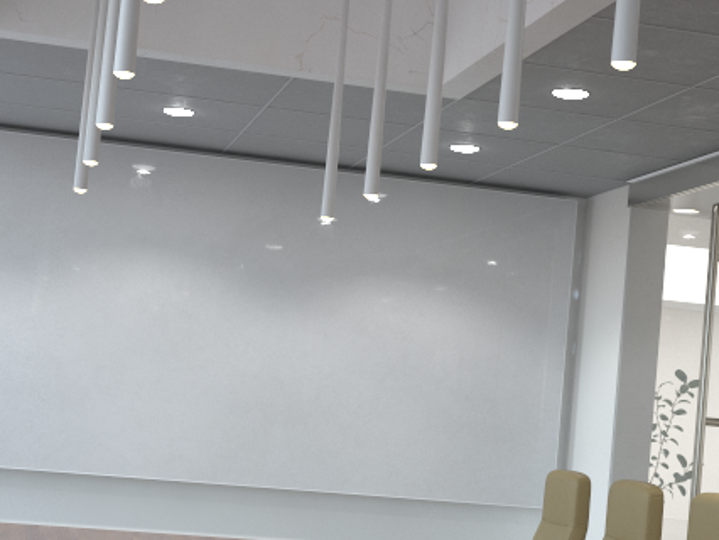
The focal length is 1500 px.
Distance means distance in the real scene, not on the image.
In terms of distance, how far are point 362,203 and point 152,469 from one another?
2598 mm

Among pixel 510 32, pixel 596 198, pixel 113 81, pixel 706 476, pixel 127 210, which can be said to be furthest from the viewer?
pixel 596 198

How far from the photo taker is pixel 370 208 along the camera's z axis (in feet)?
38.2

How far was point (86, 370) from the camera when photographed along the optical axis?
36.2 feet

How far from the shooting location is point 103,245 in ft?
36.6

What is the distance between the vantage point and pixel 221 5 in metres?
8.42

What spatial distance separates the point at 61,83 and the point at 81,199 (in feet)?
5.87

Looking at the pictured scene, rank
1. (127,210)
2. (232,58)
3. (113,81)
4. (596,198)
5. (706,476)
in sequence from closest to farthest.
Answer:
1. (113,81)
2. (232,58)
3. (706,476)
4. (127,210)
5. (596,198)

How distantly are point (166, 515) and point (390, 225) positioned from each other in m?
2.82

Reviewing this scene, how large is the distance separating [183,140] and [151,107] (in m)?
1.19

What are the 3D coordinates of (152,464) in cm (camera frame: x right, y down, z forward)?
(-155, 146, 1110)

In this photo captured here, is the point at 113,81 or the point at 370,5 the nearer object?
the point at 113,81

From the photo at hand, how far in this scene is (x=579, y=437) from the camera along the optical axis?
11807 mm

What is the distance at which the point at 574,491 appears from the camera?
23.0 feet

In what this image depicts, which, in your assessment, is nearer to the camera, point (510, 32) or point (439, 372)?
point (510, 32)

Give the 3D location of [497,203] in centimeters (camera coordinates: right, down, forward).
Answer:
(108, -52, 1188)

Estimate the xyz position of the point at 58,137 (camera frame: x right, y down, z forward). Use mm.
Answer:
(-2234, -979, 11127)

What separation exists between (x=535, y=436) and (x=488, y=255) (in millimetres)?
1475

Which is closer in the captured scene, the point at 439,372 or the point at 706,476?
the point at 706,476

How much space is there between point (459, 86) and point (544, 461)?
13.8 feet

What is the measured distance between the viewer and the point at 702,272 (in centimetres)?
996

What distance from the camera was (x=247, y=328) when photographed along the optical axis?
37.2 ft

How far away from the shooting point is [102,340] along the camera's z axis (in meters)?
11.1
